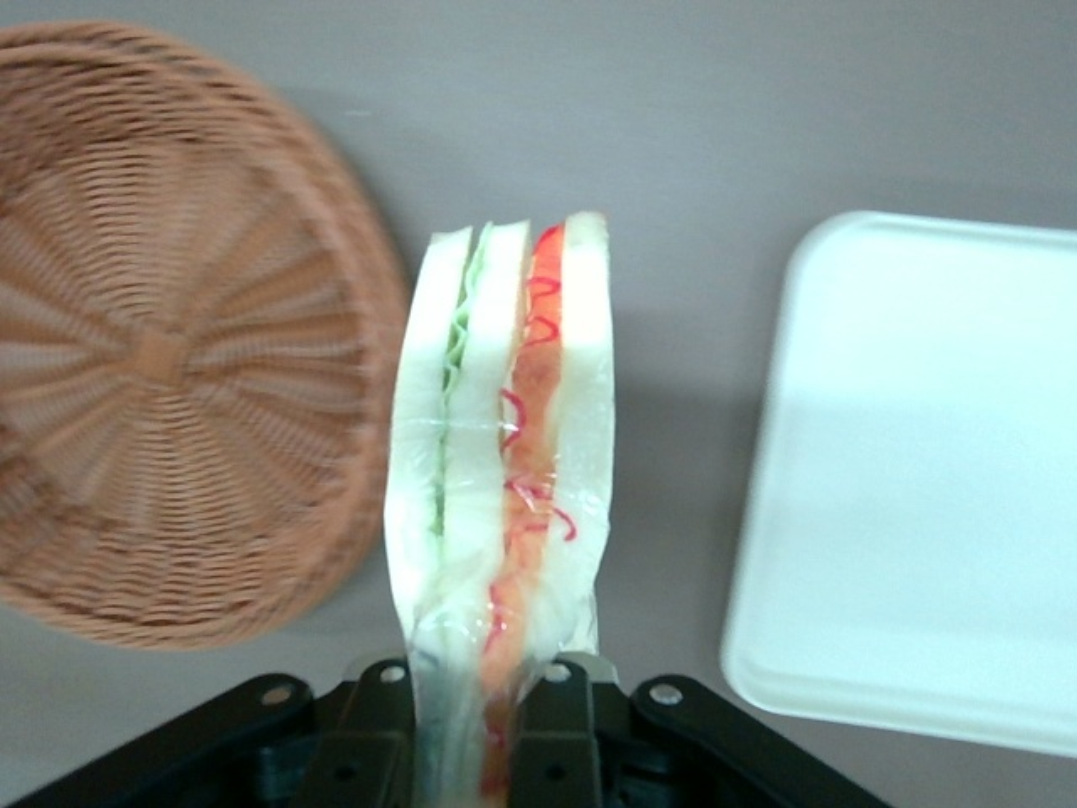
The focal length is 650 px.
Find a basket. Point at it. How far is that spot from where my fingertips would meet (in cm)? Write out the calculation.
Where the fingertips would meet: at (494, 621), depth ~ 16.3 cm
Basket: at (170, 339), depth ~ 34.1 cm
Forward = object depth - fingertip depth = 34.1 - 16.3 = 17.8 cm
Right of the fingertips ~ -18.3 cm
Down from the fingertips ~ -9.1 cm
Distance = sqrt(forward**2 + right**2 + down**2) = sqrt(17.8**2 + (-18.3)**2 + (-9.1)**2) = 27.1 cm
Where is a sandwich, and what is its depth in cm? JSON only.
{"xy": [507, 490], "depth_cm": 13.6}
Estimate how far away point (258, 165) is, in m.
0.312
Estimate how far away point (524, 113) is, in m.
0.316
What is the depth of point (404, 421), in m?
0.144
